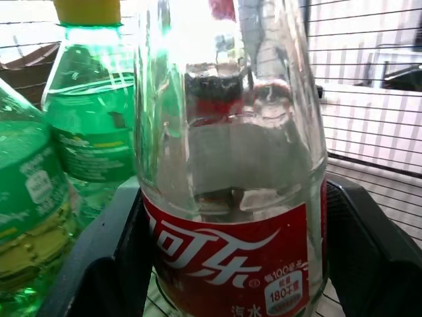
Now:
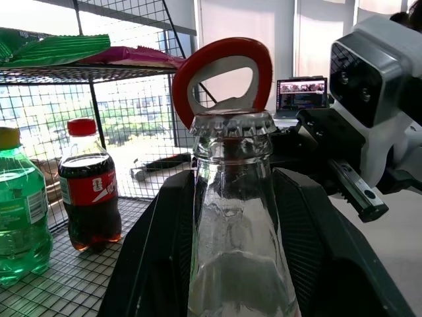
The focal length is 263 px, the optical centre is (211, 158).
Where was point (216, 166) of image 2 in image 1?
out of view
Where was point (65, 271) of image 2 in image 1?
hidden
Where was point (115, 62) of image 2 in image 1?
out of view
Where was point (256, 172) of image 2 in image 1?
moved
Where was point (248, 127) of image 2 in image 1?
out of view
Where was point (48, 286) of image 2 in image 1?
hidden
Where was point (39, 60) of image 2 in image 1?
out of view
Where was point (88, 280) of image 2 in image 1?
hidden
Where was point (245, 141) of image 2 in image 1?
out of view
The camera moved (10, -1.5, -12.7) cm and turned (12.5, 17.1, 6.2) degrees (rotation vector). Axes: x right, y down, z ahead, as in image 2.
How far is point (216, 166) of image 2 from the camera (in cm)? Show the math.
Same point in image 1: out of view, so can't triangulate
Depth ≈ 9.3 cm
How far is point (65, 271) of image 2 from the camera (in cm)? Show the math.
Same point in image 1: hidden, so can't triangulate
Depth ≈ 28.3 cm
